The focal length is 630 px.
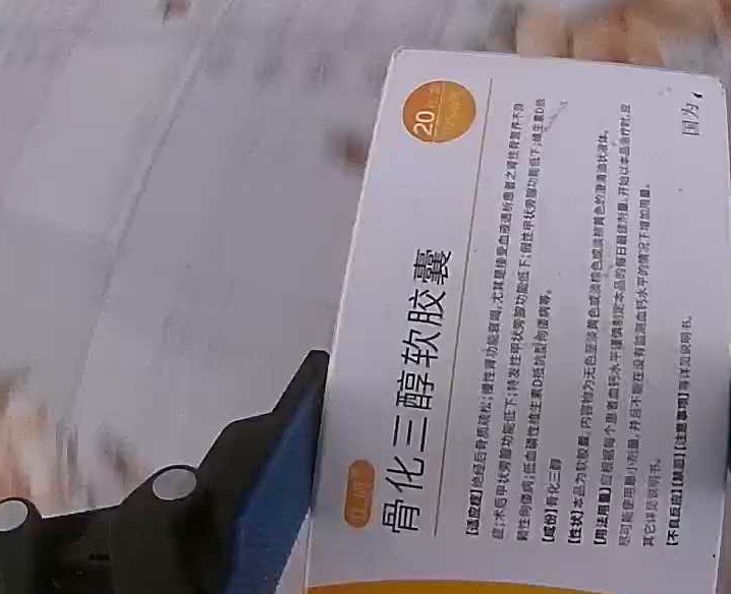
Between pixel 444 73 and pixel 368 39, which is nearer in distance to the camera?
pixel 444 73

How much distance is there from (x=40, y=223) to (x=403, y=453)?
218mm

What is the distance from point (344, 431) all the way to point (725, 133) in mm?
91

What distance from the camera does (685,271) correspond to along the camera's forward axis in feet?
0.328

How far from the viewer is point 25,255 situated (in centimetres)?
24.9

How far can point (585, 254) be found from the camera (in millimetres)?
104

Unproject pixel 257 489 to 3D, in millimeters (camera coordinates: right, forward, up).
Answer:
(-16, 86, -27)

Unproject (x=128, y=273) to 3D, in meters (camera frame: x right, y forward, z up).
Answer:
(-0.089, 0.221, 0.006)

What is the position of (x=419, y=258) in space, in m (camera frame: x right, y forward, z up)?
(0.010, 0.111, 0.007)

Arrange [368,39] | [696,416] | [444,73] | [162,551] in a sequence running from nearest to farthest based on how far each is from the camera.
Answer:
1. [162,551]
2. [696,416]
3. [444,73]
4. [368,39]

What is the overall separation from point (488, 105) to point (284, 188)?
10.1 cm

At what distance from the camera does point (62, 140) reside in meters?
0.262

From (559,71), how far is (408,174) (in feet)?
0.123

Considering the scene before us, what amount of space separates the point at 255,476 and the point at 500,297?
5.1cm

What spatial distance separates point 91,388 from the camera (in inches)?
8.46

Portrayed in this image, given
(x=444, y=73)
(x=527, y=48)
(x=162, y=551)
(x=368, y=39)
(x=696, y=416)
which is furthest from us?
(x=368, y=39)

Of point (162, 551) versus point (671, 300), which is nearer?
point (162, 551)

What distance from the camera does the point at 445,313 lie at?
0.108 m

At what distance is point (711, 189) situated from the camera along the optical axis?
102mm

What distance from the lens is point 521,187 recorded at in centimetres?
11.0

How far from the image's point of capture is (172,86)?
9.52 inches

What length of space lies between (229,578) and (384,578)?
0.114 feet
